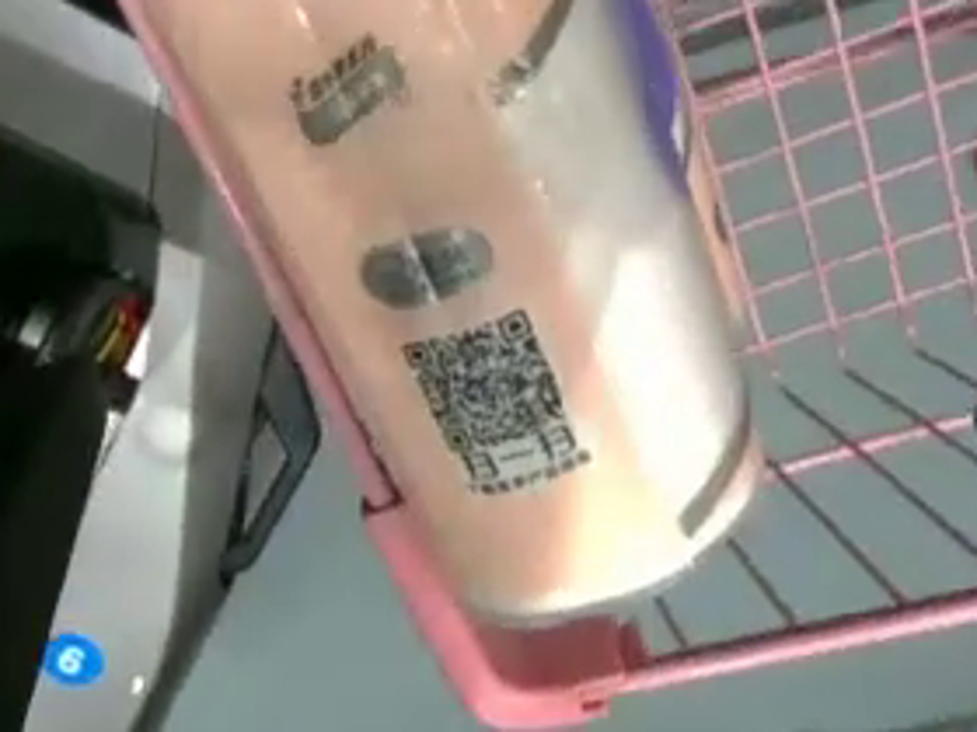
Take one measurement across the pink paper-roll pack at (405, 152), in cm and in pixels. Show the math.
Actual size ≈ 9.2 cm
Edges: (262, 236), (651, 10)
Size in the image = √((651 - 262)² + (236 - 10)²) = 450 px
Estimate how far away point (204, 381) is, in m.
0.771
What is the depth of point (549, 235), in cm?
21.5
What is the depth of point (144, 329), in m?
0.761
